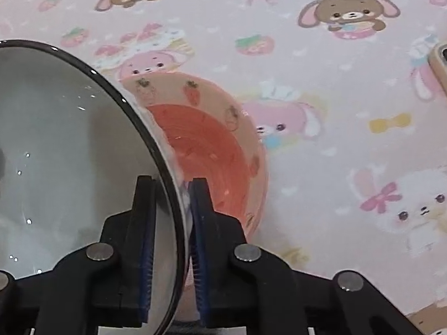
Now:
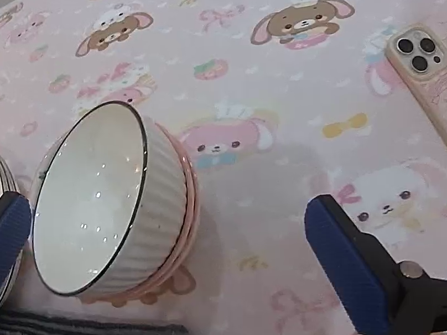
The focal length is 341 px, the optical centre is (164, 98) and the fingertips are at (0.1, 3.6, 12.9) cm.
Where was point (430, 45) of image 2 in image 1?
out of view
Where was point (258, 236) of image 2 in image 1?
[301, 228]
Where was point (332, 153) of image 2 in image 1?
[378, 149]
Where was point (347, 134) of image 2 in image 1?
[392, 132]
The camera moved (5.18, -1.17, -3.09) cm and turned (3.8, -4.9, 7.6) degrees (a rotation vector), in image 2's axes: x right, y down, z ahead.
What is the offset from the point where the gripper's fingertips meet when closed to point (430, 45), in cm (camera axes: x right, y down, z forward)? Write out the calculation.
Same point in image 1: out of view, so can't triangulate
Depth by eye ≈ 20.3 cm
Right of the camera ≈ 20.8 cm
Down from the camera ≈ -4.2 cm
From the fingertips = (right, down, depth) − fingertips = (20.8, -4.2, 20.3) − (0.1, 3.6, 12.9) = (20.7, -7.8, 7.4) cm
If I closed now, would that point be between the fingertips? no
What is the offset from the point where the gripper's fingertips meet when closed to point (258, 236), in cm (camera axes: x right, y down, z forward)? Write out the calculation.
Same point in image 1: (301, 228)
Lens distortion: too large to triangulate
Depth by eye ≈ 21.2 cm
Right of the camera ≈ 6.4 cm
Down from the camera ≈ 9.4 cm
From the fingertips = (right, down, depth) − fingertips = (6.4, 9.4, 21.2) − (0.1, 3.6, 12.9) = (6.3, 5.8, 8.3) cm
If I closed now, would that point be between the fingertips? no
